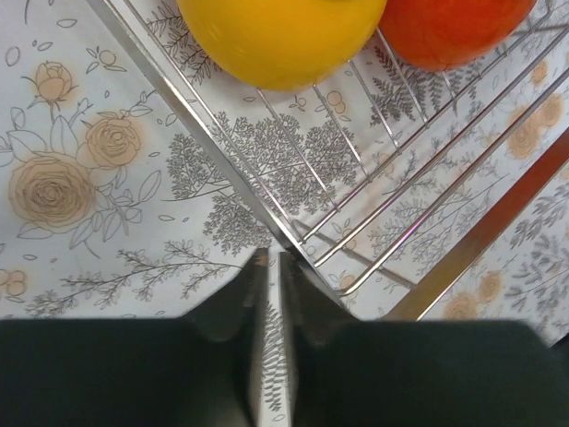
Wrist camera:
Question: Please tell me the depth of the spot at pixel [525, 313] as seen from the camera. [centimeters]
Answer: 36.2 cm from the camera.

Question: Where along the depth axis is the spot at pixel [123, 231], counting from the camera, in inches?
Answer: Looks like 8.0 in.

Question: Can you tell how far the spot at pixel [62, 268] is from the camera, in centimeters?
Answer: 19.3 cm.

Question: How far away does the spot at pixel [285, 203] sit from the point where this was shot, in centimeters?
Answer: The depth is 24.1 cm.

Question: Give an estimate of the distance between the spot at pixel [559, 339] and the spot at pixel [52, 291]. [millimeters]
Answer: Just about 477 mm.

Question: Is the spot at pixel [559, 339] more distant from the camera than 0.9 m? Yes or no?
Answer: No.

